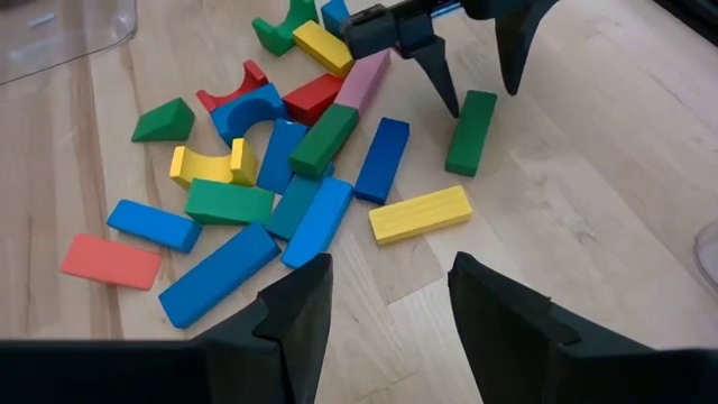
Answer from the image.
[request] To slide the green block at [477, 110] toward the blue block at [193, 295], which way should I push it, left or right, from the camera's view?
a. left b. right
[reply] a
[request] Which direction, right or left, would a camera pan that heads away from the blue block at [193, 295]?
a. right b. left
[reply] a
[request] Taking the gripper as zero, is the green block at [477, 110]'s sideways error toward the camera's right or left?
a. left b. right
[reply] b
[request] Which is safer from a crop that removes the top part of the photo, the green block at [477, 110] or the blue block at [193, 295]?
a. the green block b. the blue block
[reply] b
